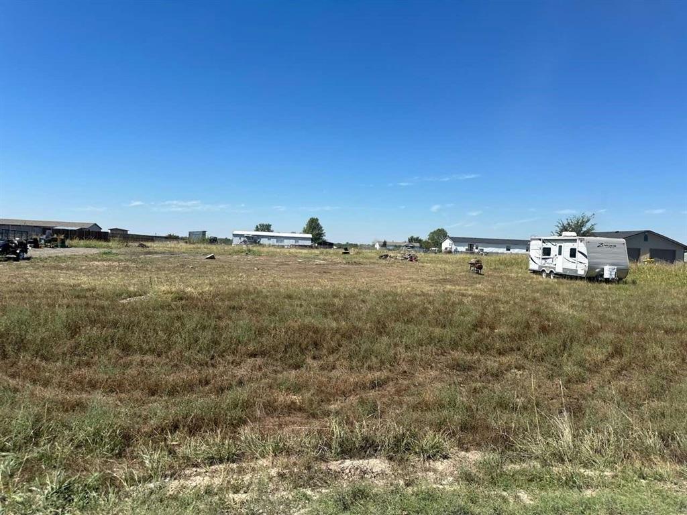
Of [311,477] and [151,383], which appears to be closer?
[311,477]

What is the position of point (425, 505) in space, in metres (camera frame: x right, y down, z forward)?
(0.58, 1.77, 2.73)

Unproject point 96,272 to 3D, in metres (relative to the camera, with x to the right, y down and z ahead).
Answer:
(-12.07, 0.74, 18.75)

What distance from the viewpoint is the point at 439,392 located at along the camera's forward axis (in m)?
5.43

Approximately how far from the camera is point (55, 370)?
230 inches

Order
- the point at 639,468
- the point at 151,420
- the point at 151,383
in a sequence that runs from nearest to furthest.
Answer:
the point at 639,468
the point at 151,420
the point at 151,383

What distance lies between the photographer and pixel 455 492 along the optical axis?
2.97m

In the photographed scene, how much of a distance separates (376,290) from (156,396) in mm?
10655

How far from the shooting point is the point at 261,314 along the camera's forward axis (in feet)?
31.0

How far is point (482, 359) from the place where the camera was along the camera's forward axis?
7.32 meters

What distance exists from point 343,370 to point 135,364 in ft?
11.2

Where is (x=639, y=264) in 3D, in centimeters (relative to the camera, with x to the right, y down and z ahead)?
(2485, 59, 3222)

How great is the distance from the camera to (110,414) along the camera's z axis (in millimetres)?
4316

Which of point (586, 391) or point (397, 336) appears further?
point (397, 336)

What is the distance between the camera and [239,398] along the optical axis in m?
5.01

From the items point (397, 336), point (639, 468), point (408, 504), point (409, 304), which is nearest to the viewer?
point (408, 504)

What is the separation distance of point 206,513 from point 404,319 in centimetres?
732

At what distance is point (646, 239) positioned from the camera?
167 ft

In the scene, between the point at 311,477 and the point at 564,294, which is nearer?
the point at 311,477

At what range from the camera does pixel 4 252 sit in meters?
26.0

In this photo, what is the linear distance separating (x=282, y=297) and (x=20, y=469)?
29.3 ft

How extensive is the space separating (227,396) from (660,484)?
4.58 meters

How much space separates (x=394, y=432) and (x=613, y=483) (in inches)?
74.5
